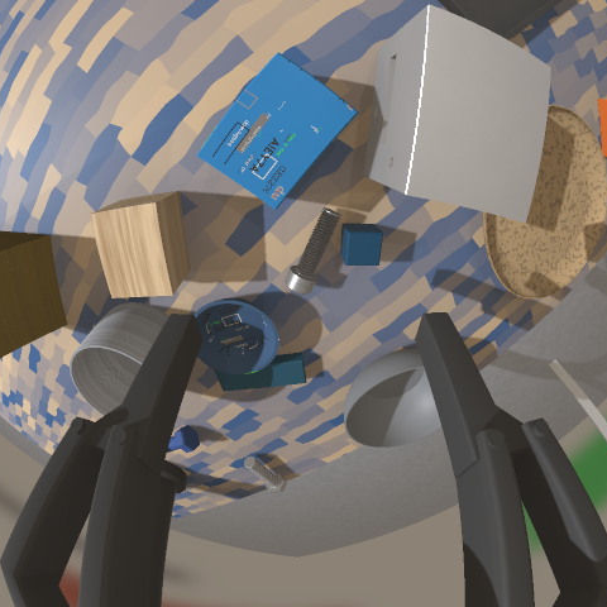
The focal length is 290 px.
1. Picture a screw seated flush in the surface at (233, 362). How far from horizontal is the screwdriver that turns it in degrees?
approx. 25 deg
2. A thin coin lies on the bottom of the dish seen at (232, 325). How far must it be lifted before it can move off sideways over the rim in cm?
approx. 1.8 cm
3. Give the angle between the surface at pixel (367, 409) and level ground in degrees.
approx. 47 deg
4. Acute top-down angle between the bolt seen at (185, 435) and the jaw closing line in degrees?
approx. 29 deg
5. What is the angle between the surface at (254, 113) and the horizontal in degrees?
approx. 0 deg
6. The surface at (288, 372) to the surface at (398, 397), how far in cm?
approx. 11.5 cm
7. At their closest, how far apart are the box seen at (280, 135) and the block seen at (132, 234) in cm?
approx. 3.2 cm
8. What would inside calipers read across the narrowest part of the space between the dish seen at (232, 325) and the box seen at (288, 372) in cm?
approx. 0.6 cm
